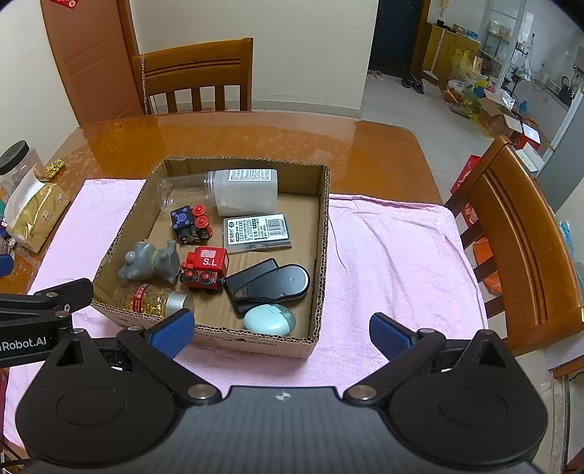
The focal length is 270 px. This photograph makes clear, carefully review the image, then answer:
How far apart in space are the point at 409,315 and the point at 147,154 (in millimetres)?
559

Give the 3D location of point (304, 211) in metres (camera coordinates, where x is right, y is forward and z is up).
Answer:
(0.030, 0.395, 0.058)

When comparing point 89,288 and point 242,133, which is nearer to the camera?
point 89,288

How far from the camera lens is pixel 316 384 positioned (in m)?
0.277

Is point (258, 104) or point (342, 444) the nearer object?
point (342, 444)

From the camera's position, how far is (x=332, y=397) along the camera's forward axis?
0.181 feet

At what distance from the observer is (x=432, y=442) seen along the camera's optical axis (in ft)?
0.119

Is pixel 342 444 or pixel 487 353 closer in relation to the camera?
pixel 342 444

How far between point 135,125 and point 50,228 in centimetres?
34.2

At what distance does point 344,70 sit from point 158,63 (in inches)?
60.20

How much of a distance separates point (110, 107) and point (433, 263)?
2.103 metres

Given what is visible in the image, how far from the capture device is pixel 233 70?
68.0 cm

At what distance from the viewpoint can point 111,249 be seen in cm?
28.3

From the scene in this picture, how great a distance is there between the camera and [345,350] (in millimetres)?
298

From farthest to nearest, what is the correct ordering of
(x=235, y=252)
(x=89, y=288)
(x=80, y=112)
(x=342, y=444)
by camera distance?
(x=80, y=112) > (x=235, y=252) > (x=89, y=288) > (x=342, y=444)

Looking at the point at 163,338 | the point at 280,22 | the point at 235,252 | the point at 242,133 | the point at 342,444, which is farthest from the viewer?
the point at 280,22

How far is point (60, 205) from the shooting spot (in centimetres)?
39.4

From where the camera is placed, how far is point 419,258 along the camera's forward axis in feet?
1.190

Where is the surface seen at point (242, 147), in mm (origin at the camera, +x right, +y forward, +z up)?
(-80, 500, 202)

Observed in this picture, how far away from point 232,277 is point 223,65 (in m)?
0.699

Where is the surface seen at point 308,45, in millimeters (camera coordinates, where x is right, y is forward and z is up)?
(175, 1513, 1457)

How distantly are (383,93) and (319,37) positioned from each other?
118.4 centimetres

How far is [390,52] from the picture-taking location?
105.71 inches
